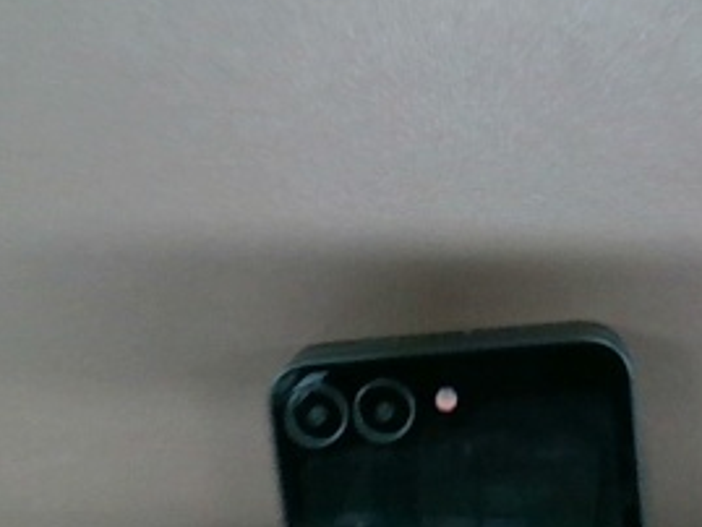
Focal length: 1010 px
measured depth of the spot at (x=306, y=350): 203 mm.
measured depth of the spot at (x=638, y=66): 187 mm.
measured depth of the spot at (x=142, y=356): 214 mm.
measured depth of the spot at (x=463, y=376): 185 mm.
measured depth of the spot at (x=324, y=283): 205 mm.
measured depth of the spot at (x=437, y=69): 194 mm.
